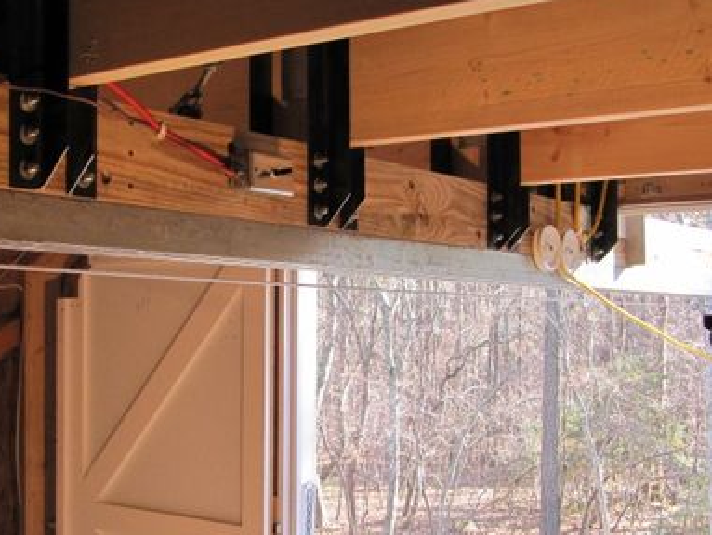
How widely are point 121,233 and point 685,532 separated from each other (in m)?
9.05

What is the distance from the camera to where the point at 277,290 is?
402 cm

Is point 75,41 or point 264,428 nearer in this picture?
point 75,41

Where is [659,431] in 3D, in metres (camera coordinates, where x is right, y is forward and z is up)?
(2.77, 9.86, -1.51)

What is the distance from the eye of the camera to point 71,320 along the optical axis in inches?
184

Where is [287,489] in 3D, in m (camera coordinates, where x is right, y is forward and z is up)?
(-0.26, 3.95, -0.83)

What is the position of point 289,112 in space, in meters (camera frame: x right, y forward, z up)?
(-0.11, 1.80, 0.26)

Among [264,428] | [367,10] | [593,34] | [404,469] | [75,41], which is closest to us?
[367,10]

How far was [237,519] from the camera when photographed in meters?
4.03

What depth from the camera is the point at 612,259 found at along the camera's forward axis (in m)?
2.99

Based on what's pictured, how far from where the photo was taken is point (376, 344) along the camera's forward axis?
10.6 m

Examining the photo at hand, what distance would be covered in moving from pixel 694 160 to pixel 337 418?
8.83 metres

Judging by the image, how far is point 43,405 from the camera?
4776 millimetres

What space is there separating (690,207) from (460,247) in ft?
3.61

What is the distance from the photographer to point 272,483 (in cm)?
397

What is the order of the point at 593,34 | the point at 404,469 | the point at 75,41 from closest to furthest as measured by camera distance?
the point at 75,41 → the point at 593,34 → the point at 404,469

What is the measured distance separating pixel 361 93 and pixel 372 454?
9.19 m

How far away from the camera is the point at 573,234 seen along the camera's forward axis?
2466 millimetres

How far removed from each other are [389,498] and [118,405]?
558 cm

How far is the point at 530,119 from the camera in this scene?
64.9 inches

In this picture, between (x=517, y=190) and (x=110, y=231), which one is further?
(x=517, y=190)

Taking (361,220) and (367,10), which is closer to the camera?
(367,10)

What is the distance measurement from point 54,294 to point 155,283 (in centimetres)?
66
